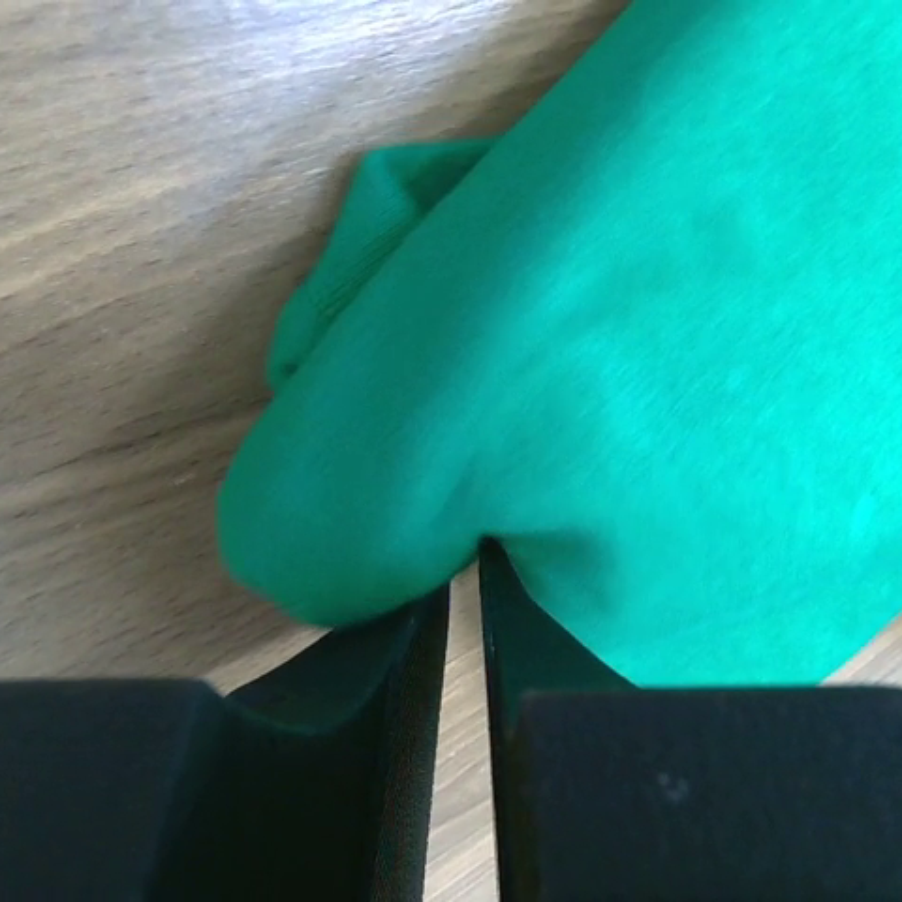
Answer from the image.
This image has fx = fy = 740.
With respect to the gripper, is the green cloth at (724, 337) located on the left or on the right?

Right

